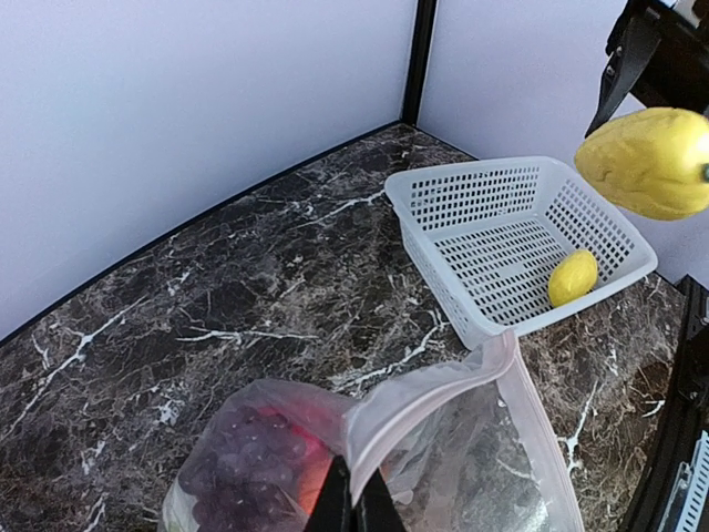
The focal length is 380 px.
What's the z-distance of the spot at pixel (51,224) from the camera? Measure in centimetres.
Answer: ~40.2 centimetres
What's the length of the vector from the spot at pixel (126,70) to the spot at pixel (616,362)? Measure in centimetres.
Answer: ~74.7 centimetres
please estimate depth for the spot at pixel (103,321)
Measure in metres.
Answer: ~0.424 metres
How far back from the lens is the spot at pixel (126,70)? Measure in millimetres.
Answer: ~375 millimetres
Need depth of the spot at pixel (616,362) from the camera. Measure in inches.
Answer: ~16.5 inches
